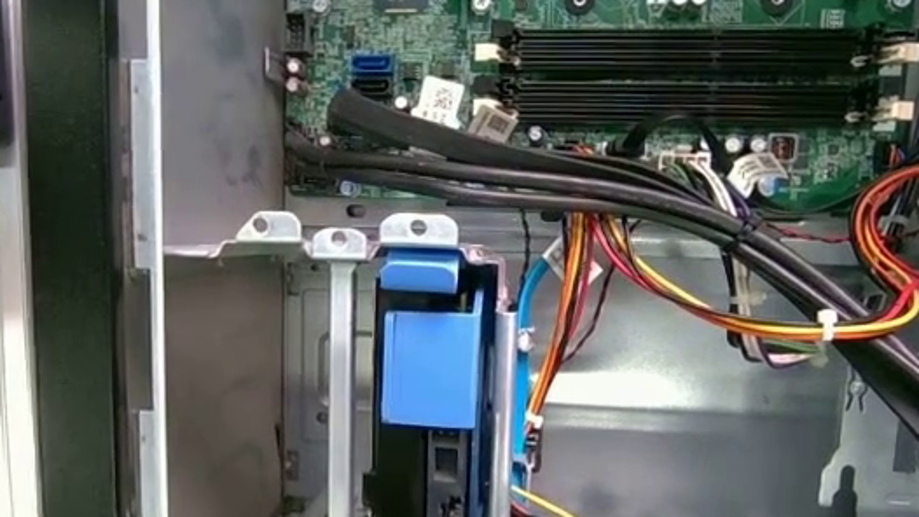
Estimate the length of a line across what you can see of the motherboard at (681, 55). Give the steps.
Actual span ≈ 23.8 cm
Edge pixels: (285, 55), (918, 55)
Apparent span = 918 − 285 = 633 px
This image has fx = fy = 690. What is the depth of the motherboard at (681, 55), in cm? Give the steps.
Depth = focal length × actual span / apparent span = 690 × 23.8 / 633 = 25.9 cm
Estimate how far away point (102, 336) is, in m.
0.147
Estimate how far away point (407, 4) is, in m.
0.282
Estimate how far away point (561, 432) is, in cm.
31.2
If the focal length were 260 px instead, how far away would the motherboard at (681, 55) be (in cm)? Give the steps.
Depth = focal length × actual span / apparent span = 260 × 23.8 / 633 = 9.8 cm
